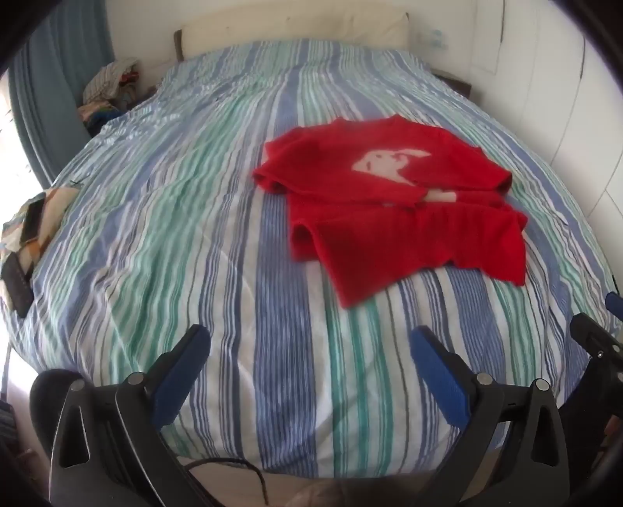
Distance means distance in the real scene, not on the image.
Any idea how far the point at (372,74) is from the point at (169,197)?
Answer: 111.6 centimeters
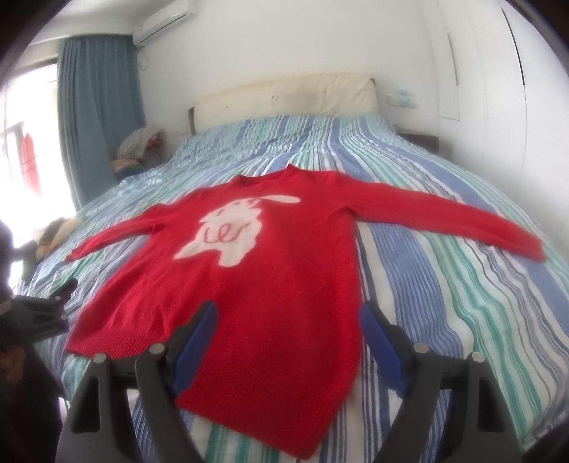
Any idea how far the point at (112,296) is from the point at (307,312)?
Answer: 24.7 centimeters
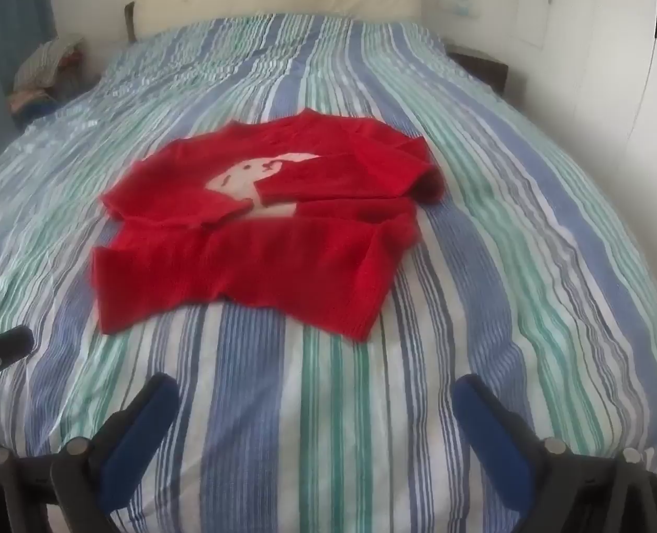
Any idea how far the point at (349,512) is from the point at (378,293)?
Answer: 17.0 centimeters
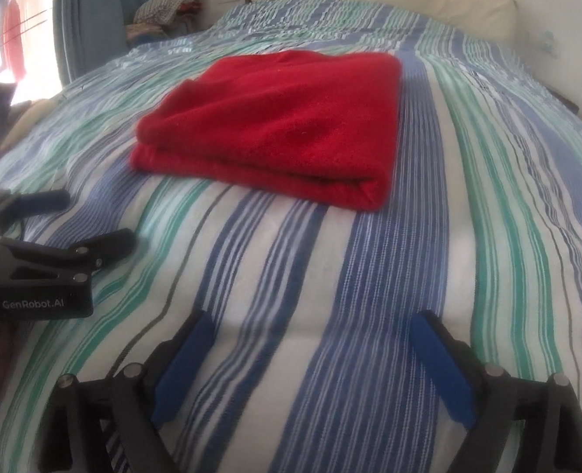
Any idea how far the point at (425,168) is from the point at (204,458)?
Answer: 18.8 centimeters
